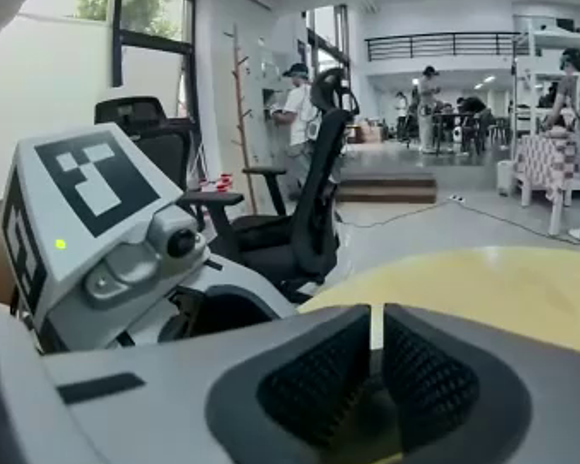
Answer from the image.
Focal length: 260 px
I'd like the distance from the camera to the spot at pixel [230, 91]. Give it in m. -> 2.70 metres.
Which is the more faraway one, the spot at pixel [522, 208] or the spot at pixel [248, 23]? -> The spot at pixel [248, 23].
If I'm looking through this camera, how far away is the spot at pixel [476, 197], in m? -> 2.29 metres.
Does the camera see the spot at pixel [495, 235] from a shorter distance than the spot at pixel [450, 202]? Answer yes or no. -> Yes.
How far is the spot at pixel [240, 17] from me, looking through this camera, in m? -> 2.53 metres.
how far the spot at pixel [522, 208] from the spot at pixel [230, 91]
Give it in m. -> 3.37 metres.
